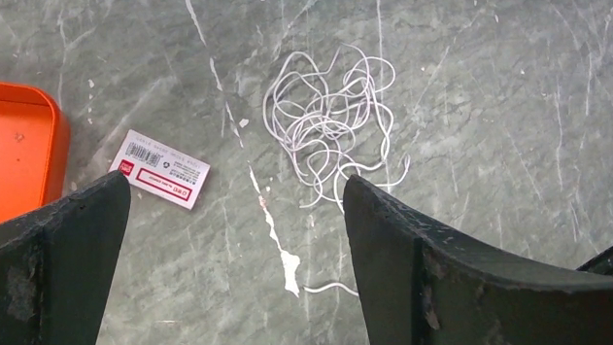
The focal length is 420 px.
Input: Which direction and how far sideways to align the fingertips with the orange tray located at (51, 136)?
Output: Close to 123 millimeters to the left.
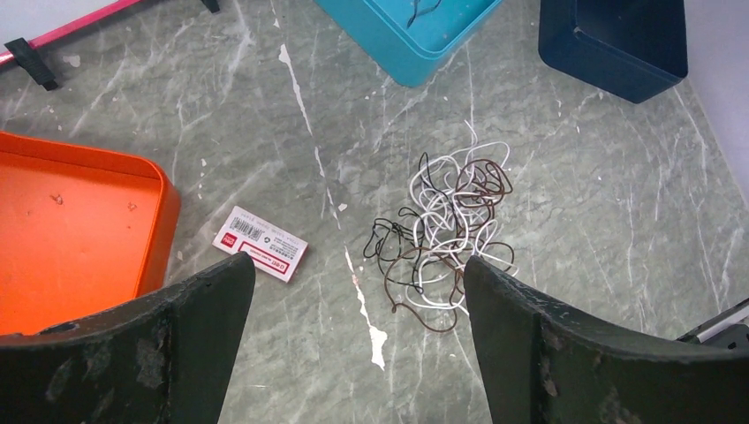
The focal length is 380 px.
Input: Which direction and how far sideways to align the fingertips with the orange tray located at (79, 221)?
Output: Close to 223 millimeters to the left.
